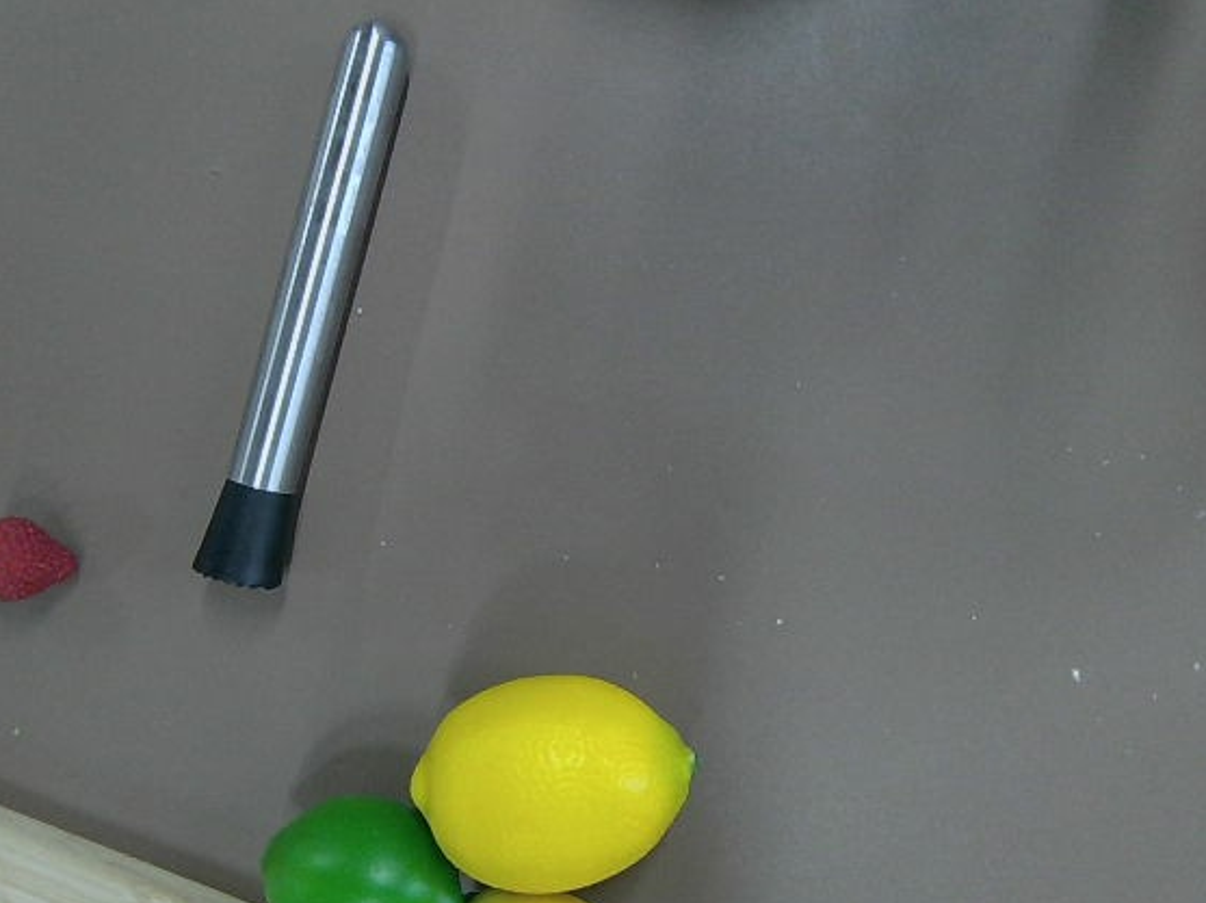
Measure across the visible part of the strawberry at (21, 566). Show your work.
Actual size ≈ 3.0 cm
Endpoints: (21, 518), (21, 598)
Size in pixels = 598 − 518 = 80 px
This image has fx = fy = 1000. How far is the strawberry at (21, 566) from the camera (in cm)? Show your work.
Depth = focal length × actual size / size in pixels = 1000 × 3.0 / 80 = 37.5 cm
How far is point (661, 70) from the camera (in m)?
0.357
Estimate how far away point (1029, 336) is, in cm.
33.5
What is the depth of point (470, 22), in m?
0.369
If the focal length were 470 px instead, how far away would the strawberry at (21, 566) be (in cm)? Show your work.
Depth = focal length × actual size / size in pixels = 470 × 3.0 / 80 = 17.6 cm
